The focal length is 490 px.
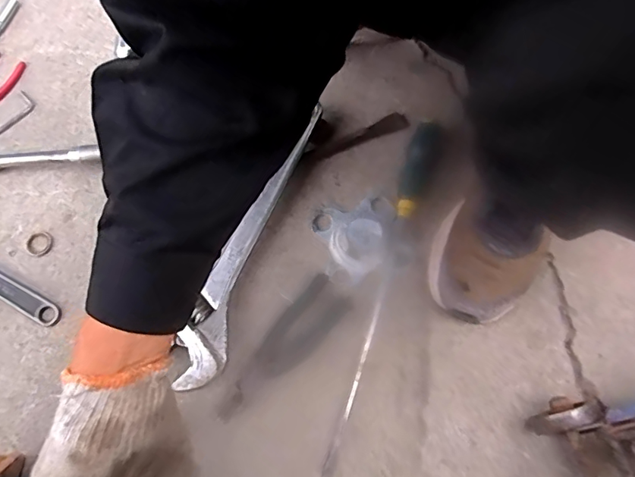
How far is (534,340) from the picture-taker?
555 mm

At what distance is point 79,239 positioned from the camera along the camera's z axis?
0.550 metres

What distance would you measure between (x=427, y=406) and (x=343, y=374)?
0.310 ft

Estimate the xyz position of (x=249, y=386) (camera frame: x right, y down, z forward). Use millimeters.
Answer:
(-73, 156, 513)

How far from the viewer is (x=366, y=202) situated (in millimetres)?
576

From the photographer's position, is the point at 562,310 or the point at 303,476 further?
the point at 562,310

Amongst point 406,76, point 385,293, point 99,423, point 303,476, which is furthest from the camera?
point 406,76

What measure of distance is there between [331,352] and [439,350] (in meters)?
0.118

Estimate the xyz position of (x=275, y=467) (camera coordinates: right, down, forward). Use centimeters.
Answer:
(-4.4, 23.2, 49.7)

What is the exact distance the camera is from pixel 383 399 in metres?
0.524

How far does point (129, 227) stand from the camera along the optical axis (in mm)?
307

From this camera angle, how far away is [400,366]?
535mm

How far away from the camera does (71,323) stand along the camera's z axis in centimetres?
52.7

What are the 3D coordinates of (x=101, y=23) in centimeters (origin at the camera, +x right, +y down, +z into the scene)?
(-29.2, -29.2, 63.2)

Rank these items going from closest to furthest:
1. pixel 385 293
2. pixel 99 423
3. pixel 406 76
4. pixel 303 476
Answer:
1. pixel 99 423
2. pixel 303 476
3. pixel 385 293
4. pixel 406 76

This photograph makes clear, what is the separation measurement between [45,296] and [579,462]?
575 mm

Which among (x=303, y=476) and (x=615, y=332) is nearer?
(x=303, y=476)

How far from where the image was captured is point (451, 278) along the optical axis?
52.7 centimetres

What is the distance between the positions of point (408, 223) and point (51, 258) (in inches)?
16.26

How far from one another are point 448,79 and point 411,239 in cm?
23.5

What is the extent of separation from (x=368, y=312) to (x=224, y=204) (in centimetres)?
27.1

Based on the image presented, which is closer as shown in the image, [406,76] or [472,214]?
[472,214]

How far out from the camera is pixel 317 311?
540 mm
